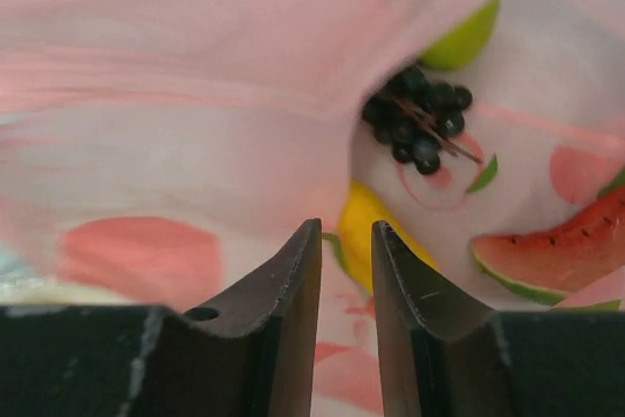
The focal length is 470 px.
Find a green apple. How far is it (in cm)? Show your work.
Location: (462, 45)
Edges: (432, 68), (497, 18)
Size in the image = sqrt((497 - 432)^2 + (68 - 18)^2) = 82 px
Physical size: about 5.6 cm
Distance from the camera = focal length * physical size / size in the image = 470 * 5.6 / 82 = 32.1 cm
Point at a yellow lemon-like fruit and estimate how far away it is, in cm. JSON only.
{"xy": [363, 210], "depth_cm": 32.1}
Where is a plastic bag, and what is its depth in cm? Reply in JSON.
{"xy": [235, 72], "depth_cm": 35.6}
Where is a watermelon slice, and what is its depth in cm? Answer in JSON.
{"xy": [548, 265], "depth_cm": 31.0}
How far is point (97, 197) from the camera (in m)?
0.34
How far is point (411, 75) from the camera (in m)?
0.32
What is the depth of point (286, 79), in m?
0.35
